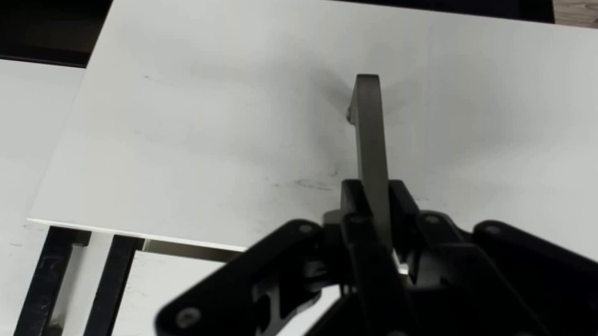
the spot at pixel (323, 58) depth estimate: 22 cm
depth to the spot at pixel (74, 155): 20 cm
proximity winner the spot at pixel (11, 96) vs the spot at pixel (186, 108): The spot at pixel (186, 108)
